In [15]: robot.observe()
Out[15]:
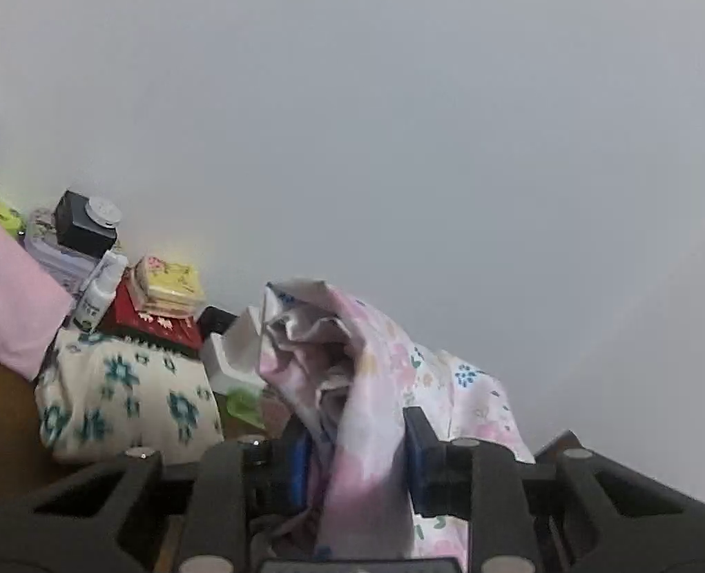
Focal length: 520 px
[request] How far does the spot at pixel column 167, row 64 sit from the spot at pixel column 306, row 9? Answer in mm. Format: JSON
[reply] {"result_mm": 143}
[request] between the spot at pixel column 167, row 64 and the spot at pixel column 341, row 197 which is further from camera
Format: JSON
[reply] {"result": "spot at pixel column 341, row 197"}
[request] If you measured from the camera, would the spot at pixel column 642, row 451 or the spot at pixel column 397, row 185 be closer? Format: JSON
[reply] {"result": "spot at pixel column 397, row 185"}
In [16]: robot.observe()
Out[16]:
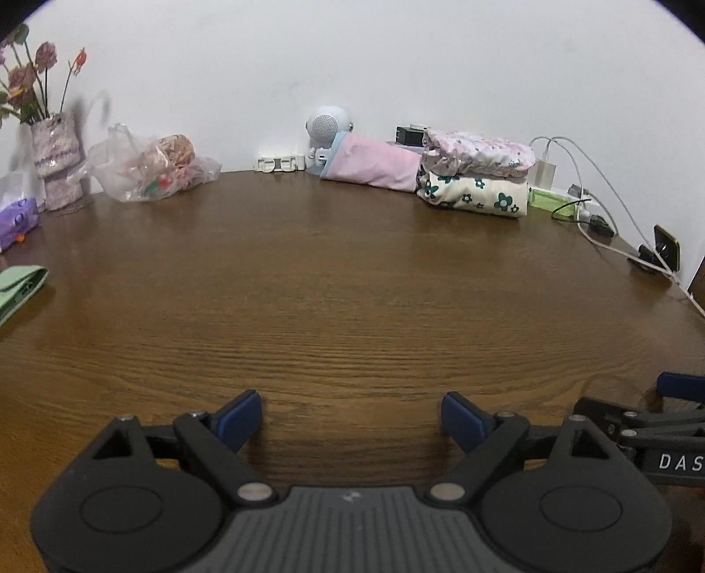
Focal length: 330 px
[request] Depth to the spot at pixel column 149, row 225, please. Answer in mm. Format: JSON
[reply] {"result_mm": 364}
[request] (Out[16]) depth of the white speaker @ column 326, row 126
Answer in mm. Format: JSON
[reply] {"result_mm": 511}
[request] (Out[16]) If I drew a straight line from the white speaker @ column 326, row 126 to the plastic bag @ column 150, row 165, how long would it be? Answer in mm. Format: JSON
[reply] {"result_mm": 315}
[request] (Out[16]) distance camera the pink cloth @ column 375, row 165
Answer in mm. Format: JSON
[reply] {"result_mm": 486}
